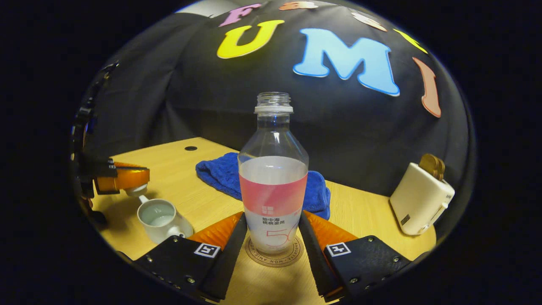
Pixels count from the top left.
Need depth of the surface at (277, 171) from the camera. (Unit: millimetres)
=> 85
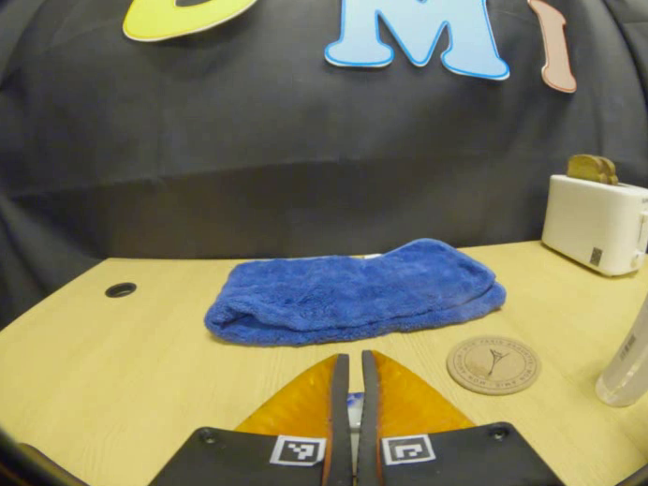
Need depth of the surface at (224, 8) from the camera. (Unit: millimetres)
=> 395
